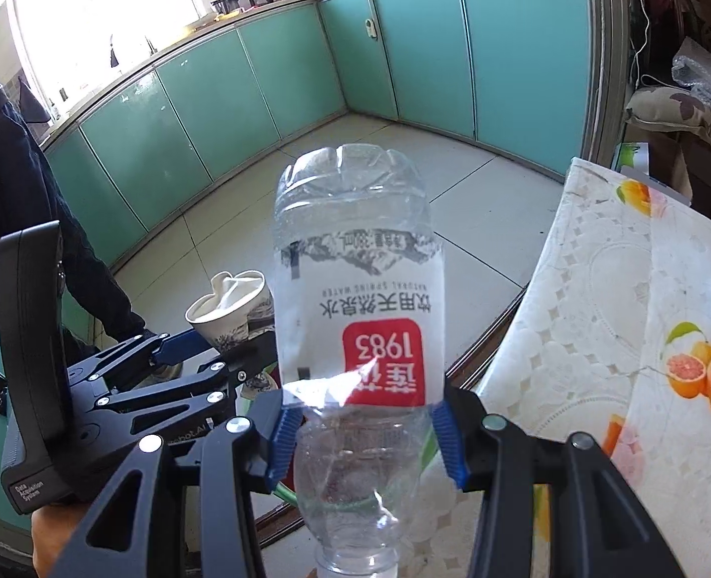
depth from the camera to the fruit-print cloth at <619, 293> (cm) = 13.7
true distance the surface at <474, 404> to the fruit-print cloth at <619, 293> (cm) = 13.8
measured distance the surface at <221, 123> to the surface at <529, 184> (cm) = 130.9
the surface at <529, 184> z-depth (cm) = 84.9
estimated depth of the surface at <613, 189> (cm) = 18.3
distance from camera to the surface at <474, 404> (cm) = 8.6
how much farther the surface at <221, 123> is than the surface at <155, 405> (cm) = 107.8
